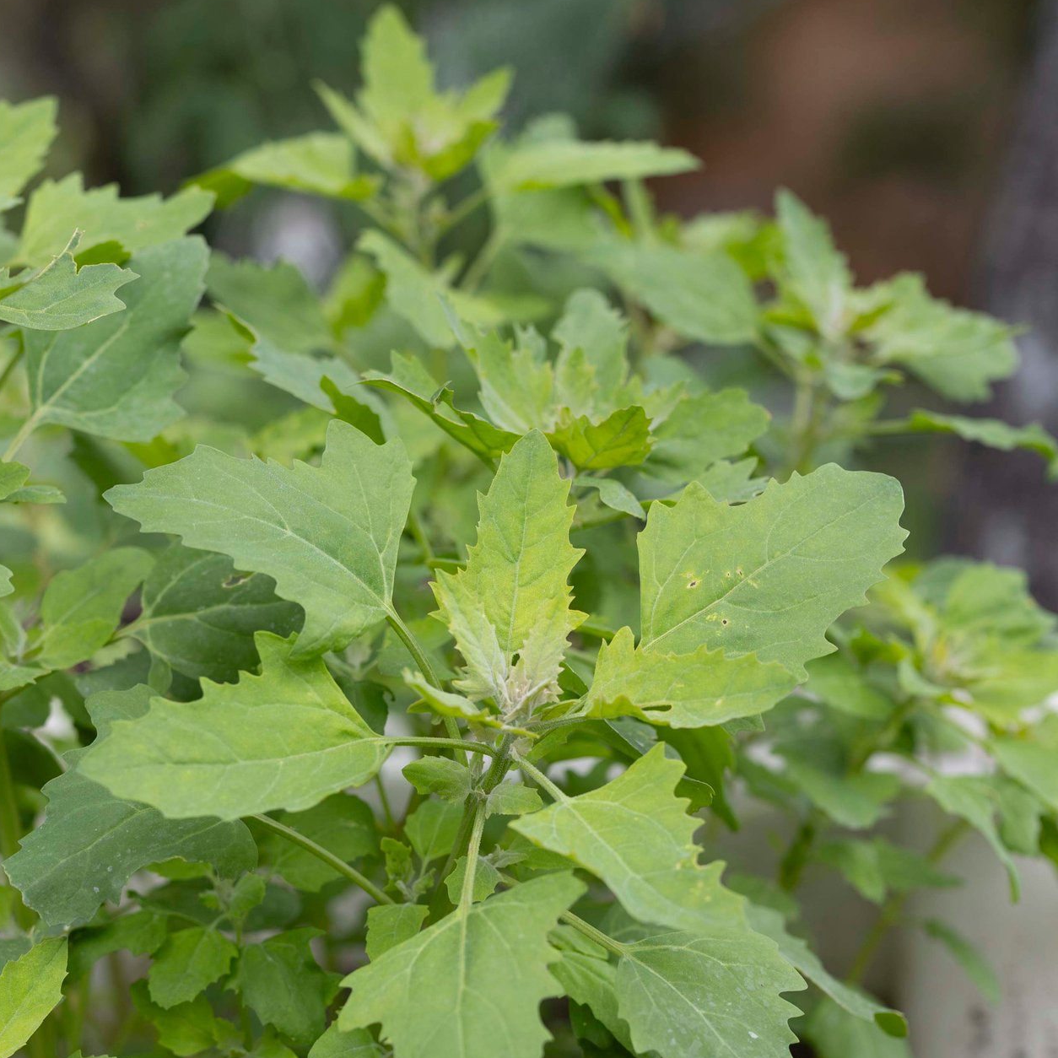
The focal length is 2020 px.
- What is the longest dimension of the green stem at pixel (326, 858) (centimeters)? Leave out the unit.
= 3.8
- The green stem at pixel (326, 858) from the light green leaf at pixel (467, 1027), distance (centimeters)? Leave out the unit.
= 8.0
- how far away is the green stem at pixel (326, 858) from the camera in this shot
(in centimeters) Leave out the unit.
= 45.5
